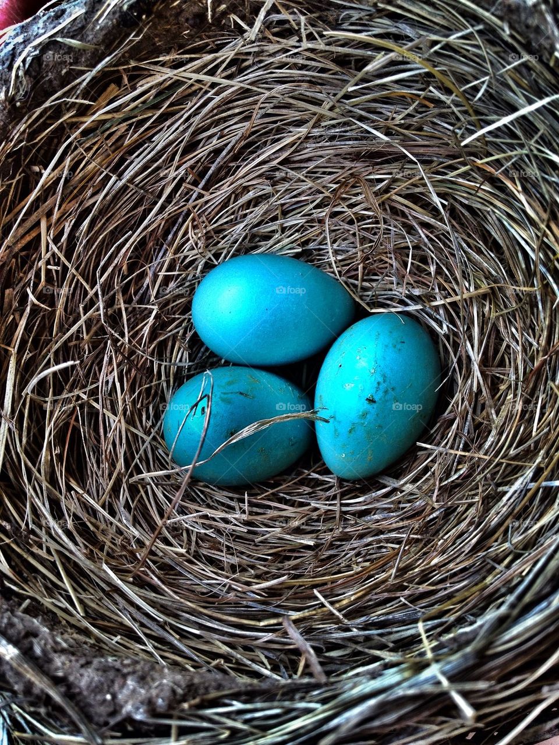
For my lab report, what is the width of the turquoise egg located at [376, 393] (centimeters)?
approximately 1.9 cm
Compute the real length of the turquoise egg located at [376, 393]. [centimeters]
approximately 2.8 cm
